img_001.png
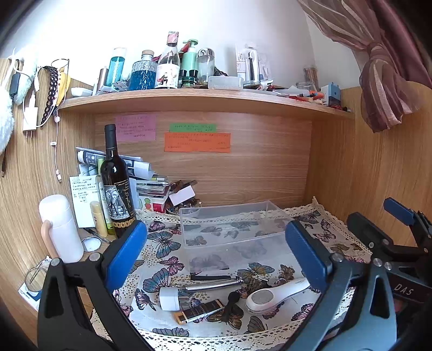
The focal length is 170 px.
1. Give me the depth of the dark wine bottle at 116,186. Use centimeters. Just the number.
31.6
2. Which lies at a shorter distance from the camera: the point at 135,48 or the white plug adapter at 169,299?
white plug adapter at 169,299
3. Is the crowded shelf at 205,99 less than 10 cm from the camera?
no
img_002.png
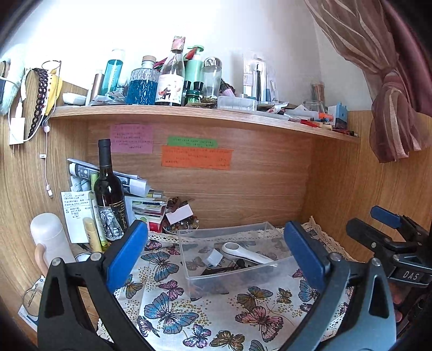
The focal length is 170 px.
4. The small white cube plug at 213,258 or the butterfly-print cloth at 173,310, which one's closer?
butterfly-print cloth
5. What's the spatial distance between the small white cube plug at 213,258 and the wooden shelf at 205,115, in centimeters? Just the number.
29.4
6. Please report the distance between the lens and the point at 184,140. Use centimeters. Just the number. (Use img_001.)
49.7
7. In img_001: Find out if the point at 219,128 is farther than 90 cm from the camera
no
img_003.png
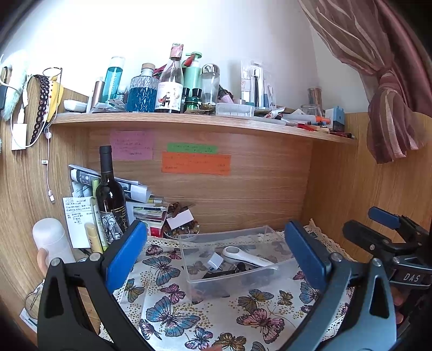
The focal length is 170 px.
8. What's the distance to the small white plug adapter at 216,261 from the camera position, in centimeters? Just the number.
34.2
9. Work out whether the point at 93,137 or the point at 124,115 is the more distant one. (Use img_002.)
point at 93,137
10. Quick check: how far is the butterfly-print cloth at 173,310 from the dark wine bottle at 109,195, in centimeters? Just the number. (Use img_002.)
25.4
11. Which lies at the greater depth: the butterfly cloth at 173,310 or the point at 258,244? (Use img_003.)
point at 258,244
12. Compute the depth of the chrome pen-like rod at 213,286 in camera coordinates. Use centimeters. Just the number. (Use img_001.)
24.3
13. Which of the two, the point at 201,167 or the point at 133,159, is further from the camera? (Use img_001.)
point at 201,167
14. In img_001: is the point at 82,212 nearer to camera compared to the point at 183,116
yes
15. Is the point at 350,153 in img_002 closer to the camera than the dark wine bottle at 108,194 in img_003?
no
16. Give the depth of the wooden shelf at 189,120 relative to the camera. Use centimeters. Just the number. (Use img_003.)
25.7
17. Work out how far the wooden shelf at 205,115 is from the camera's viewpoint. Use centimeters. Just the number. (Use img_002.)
25.2
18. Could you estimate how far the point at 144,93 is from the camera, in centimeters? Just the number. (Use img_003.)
26.6
